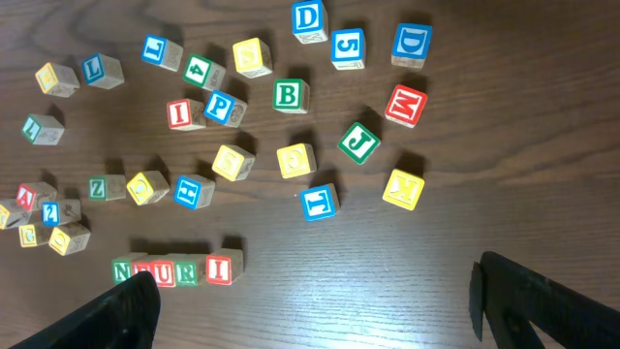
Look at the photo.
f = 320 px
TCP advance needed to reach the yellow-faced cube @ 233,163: 24 cm
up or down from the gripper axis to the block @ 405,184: down
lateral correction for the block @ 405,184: right
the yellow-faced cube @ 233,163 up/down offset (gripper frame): down 6 cm
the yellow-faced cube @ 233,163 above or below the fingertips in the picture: above
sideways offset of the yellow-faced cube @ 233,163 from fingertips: left 8 cm
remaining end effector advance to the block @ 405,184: 19 cm
